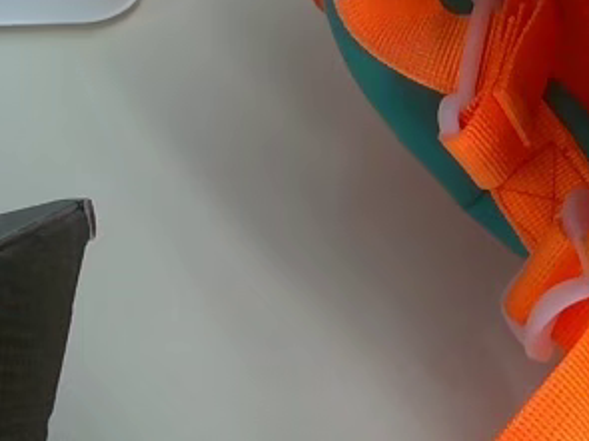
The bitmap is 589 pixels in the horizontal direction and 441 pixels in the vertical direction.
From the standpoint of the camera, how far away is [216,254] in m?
0.20

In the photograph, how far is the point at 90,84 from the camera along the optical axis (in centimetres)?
25.5

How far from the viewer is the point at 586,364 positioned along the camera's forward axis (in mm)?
128

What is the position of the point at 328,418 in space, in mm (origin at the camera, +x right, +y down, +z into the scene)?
(7, 42, 169)

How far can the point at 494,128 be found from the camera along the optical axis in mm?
146

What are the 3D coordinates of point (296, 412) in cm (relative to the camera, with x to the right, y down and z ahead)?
(0.1, 4.1, 17.1)

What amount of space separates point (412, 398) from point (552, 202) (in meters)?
0.05

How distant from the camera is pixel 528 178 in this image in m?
0.15

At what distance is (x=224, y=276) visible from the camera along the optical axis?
19.6 centimetres

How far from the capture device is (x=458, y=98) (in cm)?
14.6

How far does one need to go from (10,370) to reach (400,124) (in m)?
0.10

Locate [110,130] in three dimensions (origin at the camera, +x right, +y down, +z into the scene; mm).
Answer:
(-55, -27, 238)

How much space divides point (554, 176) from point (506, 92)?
0.065 feet

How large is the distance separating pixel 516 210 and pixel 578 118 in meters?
0.02

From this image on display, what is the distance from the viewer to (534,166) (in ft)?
0.50

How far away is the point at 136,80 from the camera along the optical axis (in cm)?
25.1
